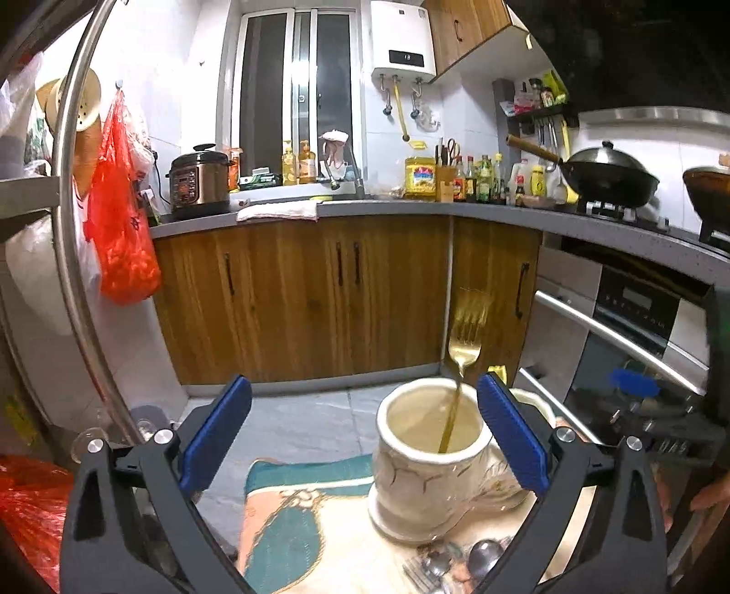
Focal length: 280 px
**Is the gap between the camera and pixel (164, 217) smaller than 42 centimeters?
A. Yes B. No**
B

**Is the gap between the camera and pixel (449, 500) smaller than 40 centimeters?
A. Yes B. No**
A

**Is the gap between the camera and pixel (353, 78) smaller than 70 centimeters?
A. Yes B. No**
B

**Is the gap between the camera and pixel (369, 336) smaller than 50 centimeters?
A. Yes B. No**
B

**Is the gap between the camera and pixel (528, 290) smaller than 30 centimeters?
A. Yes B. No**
B

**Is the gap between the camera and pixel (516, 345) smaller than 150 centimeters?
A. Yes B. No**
A

